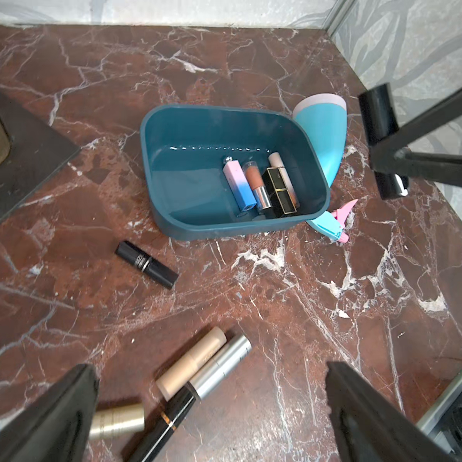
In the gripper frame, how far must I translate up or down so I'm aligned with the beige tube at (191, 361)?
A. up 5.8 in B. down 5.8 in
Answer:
B
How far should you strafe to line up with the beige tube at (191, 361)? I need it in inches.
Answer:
left 0.7 in
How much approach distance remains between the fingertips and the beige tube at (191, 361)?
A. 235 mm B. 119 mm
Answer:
B
